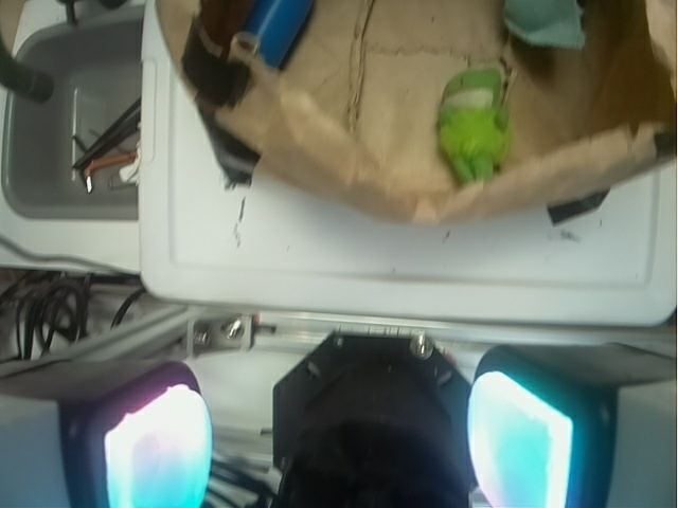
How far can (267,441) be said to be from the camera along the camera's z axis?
0.862 ft

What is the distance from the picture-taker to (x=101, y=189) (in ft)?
0.99

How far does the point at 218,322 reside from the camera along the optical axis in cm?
26.6

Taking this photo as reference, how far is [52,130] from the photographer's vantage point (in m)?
0.31

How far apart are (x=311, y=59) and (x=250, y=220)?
0.13 meters

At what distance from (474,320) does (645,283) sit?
126 millimetres

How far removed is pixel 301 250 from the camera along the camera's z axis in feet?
0.84

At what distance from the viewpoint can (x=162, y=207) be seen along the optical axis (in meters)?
0.27

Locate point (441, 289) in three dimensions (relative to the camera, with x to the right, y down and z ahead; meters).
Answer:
(0.084, 0.022, 0.244)

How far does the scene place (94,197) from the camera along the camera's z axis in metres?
0.30

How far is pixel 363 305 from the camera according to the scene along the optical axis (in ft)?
0.82

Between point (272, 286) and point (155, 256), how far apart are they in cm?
9.5

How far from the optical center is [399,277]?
0.25 metres

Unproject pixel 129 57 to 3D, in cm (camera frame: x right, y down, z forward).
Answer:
(-17.4, -18.2, 30.1)

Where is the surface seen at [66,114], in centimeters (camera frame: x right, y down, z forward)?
(-24.3, -13.7, 31.3)

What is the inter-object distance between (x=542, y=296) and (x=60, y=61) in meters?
0.47

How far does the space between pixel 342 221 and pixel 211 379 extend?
6.24 inches

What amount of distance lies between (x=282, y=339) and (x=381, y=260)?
0.09 metres
